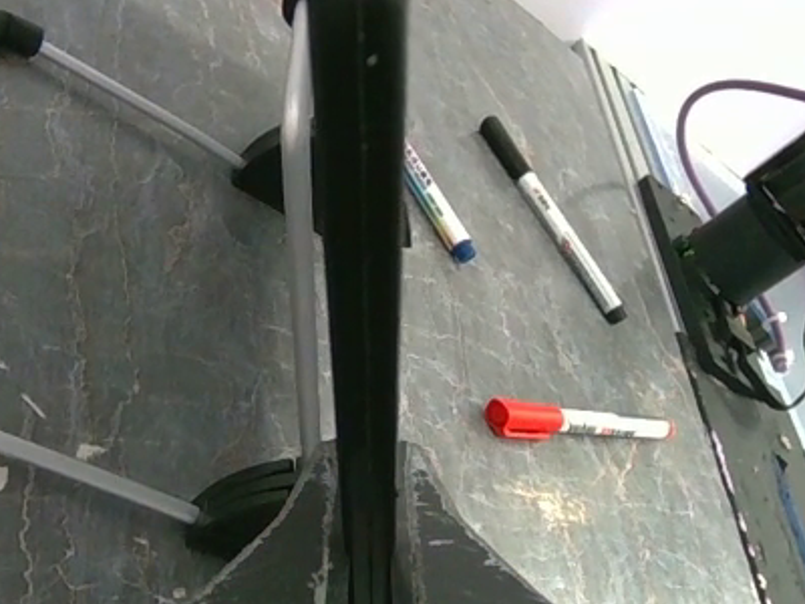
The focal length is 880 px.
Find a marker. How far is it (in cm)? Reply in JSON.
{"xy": [494, 133], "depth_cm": 50.9}
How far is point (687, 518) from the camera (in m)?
0.415
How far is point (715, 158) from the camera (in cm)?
90.8
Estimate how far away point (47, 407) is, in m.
0.219
